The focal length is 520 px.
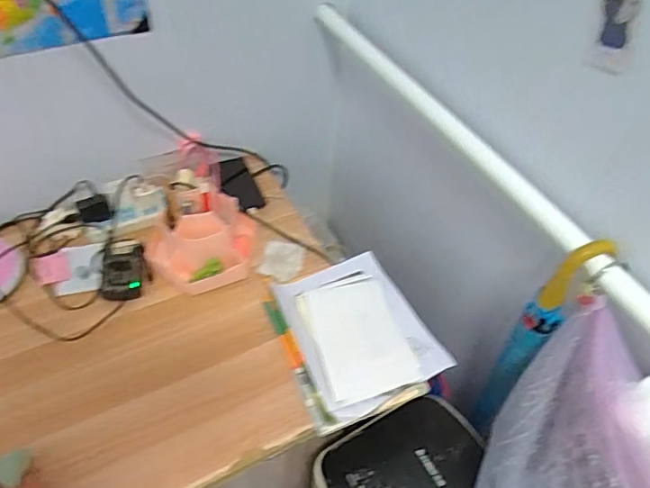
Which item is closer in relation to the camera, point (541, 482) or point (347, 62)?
point (541, 482)

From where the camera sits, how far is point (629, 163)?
0.640 m

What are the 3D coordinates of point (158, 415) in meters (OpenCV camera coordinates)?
(-0.242, 0.250, 0.753)

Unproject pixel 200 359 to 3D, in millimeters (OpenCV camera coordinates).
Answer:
(-195, 181, 809)

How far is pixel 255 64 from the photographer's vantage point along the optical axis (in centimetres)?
100.4

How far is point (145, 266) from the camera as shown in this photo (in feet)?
2.968

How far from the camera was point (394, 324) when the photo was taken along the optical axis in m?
0.843

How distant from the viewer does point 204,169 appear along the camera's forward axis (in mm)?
1039

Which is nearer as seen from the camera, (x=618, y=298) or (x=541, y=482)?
(x=618, y=298)

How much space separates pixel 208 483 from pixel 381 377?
0.939 ft

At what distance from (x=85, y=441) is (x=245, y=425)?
0.224m

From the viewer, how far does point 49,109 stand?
82.5 centimetres

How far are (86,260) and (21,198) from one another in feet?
0.529

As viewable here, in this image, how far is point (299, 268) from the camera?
3.044ft

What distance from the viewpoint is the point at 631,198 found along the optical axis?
0.667 metres

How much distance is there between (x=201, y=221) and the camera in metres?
0.845

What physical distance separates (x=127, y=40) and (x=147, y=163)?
243mm

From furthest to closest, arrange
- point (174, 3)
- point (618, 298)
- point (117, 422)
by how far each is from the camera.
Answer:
point (174, 3) → point (117, 422) → point (618, 298)

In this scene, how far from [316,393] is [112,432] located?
0.975 feet

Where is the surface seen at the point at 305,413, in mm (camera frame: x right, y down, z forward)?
(-29, 251, 764)

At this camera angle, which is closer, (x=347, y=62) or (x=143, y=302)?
(x=143, y=302)

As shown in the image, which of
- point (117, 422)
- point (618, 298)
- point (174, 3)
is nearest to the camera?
point (618, 298)

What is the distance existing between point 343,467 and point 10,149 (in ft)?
2.508
